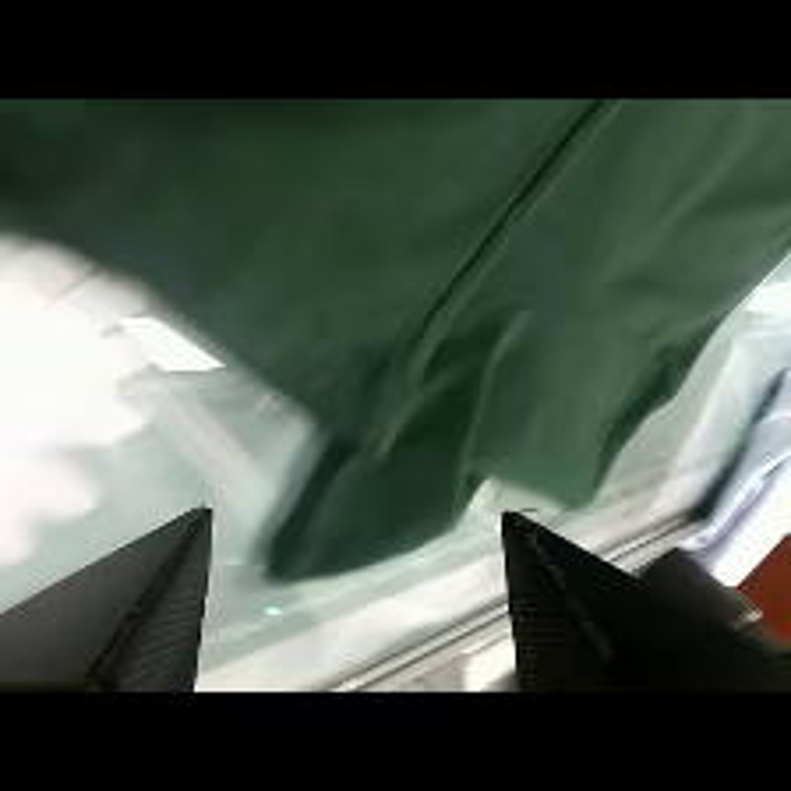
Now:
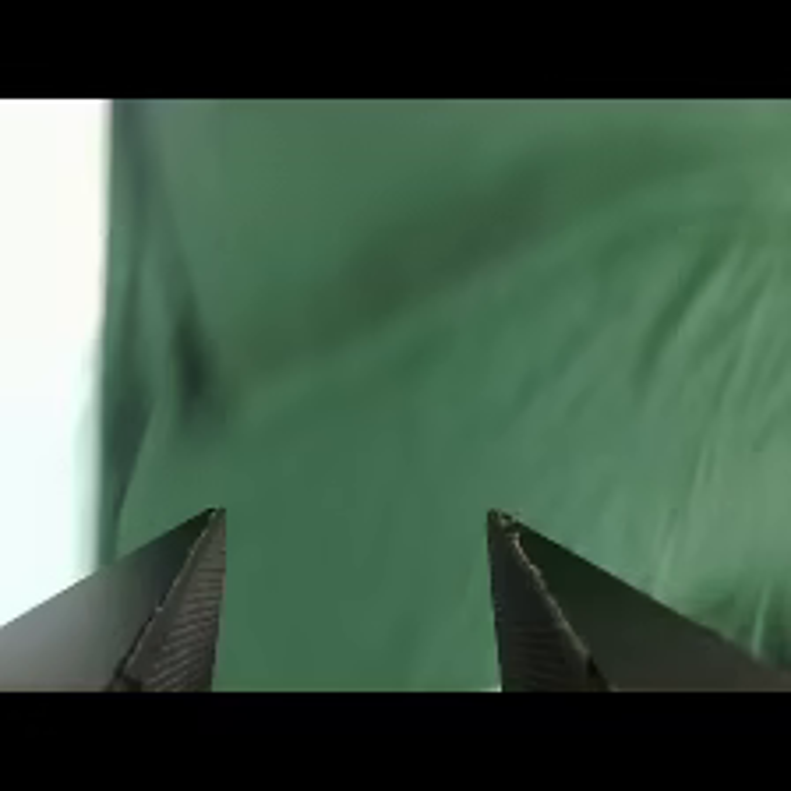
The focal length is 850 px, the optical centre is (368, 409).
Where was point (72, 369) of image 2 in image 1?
out of view
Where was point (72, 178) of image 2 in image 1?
out of view
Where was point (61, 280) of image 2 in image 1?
out of view
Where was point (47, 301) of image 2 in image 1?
out of view
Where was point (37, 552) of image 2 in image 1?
out of view
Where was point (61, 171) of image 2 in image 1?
out of view
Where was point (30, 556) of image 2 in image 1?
out of view
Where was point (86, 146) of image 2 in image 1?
out of view
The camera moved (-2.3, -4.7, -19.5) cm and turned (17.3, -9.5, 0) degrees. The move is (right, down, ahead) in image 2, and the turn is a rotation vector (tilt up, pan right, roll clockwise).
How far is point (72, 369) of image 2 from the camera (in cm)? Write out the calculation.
Same point in image 1: out of view, so can't triangulate
Estimated depth ≈ 26.8 cm
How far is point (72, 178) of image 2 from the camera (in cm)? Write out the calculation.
Same point in image 1: out of view, so can't triangulate
Estimated depth ≈ 24.5 cm
